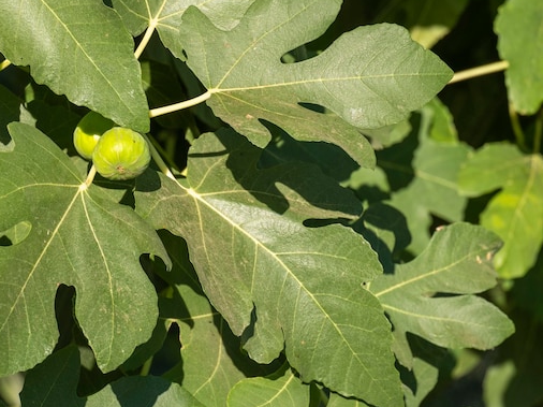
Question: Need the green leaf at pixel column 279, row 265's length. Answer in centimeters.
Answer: I'd put the green leaf at pixel column 279, row 265 at 18.5 cm.

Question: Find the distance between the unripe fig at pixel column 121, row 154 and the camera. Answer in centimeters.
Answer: 67.9 cm or so.

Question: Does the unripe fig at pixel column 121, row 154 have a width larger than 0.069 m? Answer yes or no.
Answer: no

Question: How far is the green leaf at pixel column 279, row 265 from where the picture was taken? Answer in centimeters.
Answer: Depth: 71.8 cm.

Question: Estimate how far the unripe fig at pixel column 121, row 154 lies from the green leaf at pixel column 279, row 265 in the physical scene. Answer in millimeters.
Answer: Around 114 mm, point to point.

